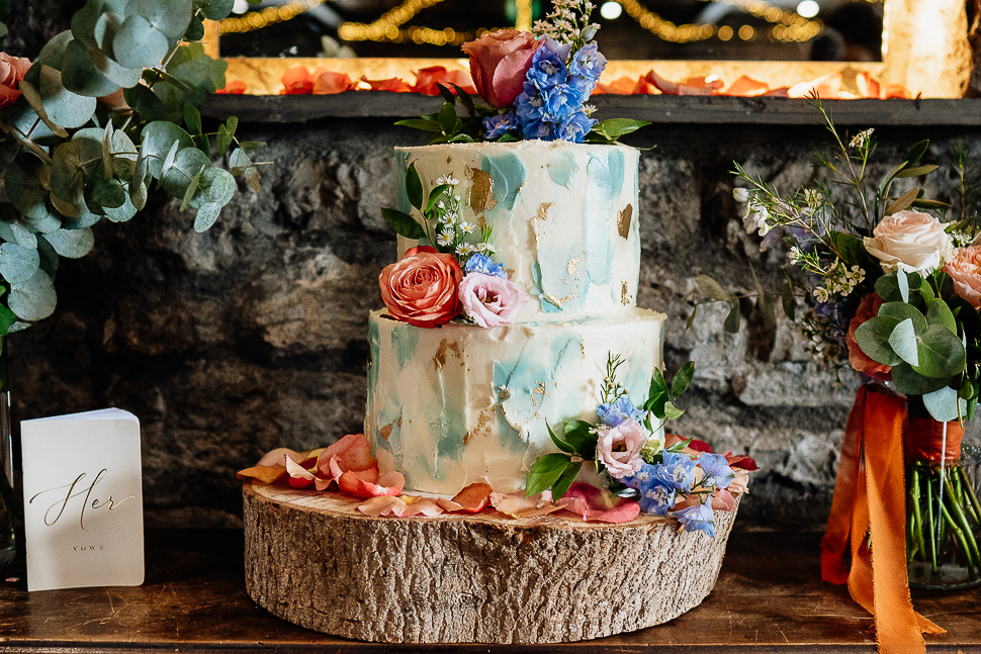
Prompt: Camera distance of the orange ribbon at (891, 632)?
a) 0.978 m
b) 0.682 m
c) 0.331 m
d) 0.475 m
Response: a)

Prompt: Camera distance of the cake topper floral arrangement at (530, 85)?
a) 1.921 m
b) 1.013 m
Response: b)

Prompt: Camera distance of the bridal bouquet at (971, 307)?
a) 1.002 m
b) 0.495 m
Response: a)

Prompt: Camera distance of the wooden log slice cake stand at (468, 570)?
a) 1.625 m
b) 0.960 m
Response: b)

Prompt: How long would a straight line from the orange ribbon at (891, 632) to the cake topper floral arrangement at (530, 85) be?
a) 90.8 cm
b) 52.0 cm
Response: b)

